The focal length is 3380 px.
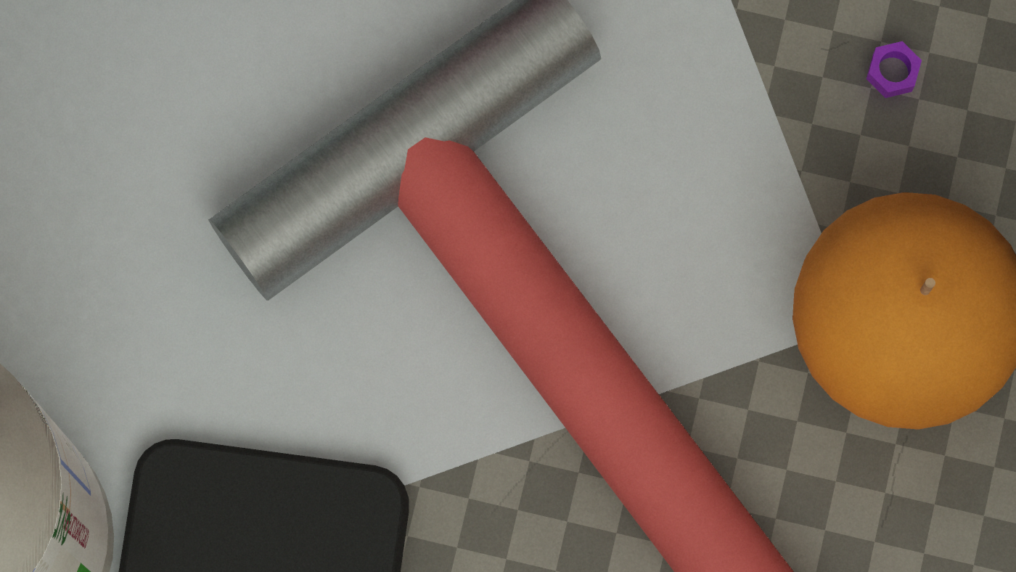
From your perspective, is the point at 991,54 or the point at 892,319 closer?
the point at 892,319

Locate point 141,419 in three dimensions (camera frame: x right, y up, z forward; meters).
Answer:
(-0.097, -0.035, 0.897)

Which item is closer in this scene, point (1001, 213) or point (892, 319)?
point (892, 319)

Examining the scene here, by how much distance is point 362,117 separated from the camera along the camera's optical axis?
2.921 feet

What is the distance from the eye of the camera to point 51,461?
30.17 inches

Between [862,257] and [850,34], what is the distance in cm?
8.9

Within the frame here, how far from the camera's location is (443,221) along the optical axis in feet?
2.90

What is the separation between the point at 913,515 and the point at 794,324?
6.3cm

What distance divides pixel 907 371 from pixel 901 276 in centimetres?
2.4

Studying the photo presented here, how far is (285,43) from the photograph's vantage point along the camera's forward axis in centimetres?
91.7

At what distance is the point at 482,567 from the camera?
89.1 centimetres

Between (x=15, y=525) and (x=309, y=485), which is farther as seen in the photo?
(x=309, y=485)

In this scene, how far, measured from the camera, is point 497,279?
2.886 ft

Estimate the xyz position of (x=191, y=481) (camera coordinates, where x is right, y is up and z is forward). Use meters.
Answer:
(-0.083, -0.051, 0.886)

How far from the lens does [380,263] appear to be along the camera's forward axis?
906mm

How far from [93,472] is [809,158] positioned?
0.686ft

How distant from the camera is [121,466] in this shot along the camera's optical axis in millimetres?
895
